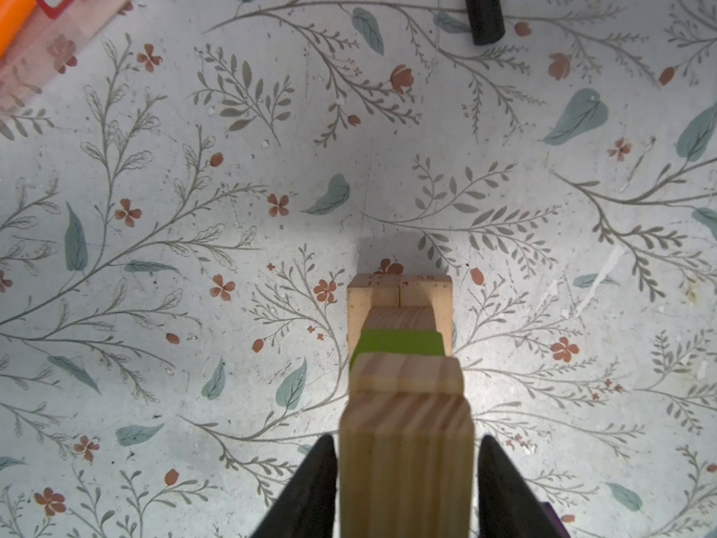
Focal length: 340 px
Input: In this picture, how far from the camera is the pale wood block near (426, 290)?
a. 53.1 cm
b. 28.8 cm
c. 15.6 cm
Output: c
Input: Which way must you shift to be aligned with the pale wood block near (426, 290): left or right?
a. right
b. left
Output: a
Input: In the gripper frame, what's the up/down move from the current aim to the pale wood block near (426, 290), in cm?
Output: up by 0.6 cm
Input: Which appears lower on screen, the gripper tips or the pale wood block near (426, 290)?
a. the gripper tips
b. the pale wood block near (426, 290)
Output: a
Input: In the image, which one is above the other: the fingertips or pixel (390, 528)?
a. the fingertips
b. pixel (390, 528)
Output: a
